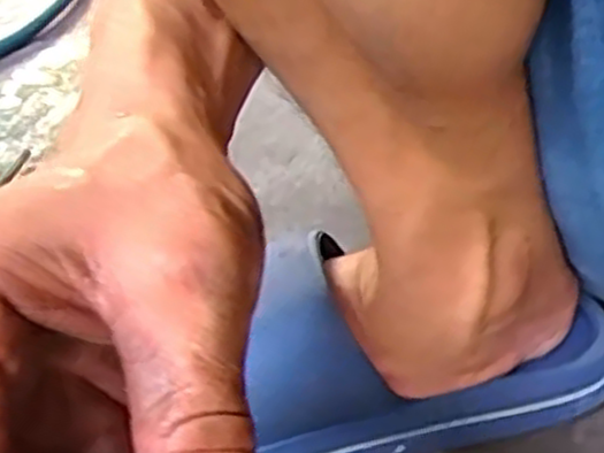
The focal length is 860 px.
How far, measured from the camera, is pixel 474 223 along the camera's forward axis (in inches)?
13.45

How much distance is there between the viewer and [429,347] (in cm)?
37.2

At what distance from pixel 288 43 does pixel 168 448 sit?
14.9 centimetres

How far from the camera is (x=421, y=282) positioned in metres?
0.35

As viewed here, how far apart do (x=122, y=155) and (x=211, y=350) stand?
0.176 feet

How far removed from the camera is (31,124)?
682mm

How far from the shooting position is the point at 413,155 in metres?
0.31

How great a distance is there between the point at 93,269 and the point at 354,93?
142 millimetres

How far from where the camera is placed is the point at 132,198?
0.592 feet

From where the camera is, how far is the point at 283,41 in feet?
0.88

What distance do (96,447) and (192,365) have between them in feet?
0.17

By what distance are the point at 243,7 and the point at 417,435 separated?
0.23 m

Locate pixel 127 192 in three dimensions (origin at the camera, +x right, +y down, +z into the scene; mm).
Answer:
(-37, -7, 181)

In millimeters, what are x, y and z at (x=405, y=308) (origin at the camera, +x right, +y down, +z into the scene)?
(44, 35, 361)

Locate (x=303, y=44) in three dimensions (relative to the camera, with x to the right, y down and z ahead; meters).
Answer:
(0.000, -0.056, 0.268)

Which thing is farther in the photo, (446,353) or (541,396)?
(541,396)

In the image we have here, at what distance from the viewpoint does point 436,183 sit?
1.051 ft

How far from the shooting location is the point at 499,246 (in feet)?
1.17

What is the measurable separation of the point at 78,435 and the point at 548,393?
0.28 metres
